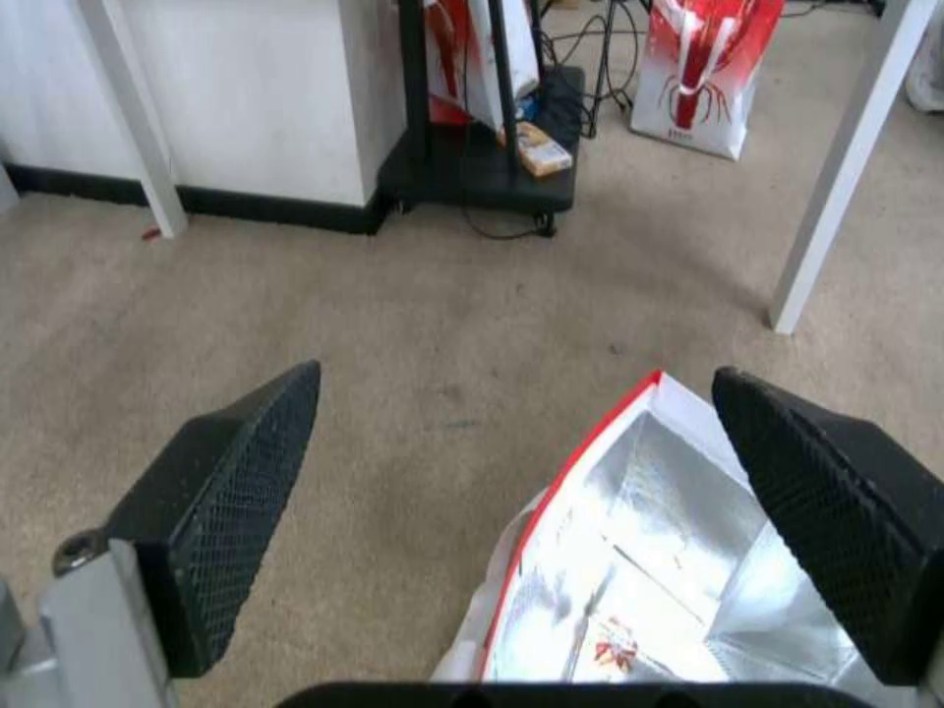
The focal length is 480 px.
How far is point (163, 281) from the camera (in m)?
0.890
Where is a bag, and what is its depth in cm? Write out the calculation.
Location: (706, 45)
Edge pixels: (646, 48), (755, 79)
Apparent size = √((755 − 646)² + (79 − 48)²) = 113 px
Actual size ≈ 25.6 cm
Distance from the camera = focal length × actual size ÷ apparent size = 480 × 25.6 ÷ 113 = 108.7 cm
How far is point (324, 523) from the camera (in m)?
0.580
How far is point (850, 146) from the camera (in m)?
0.621
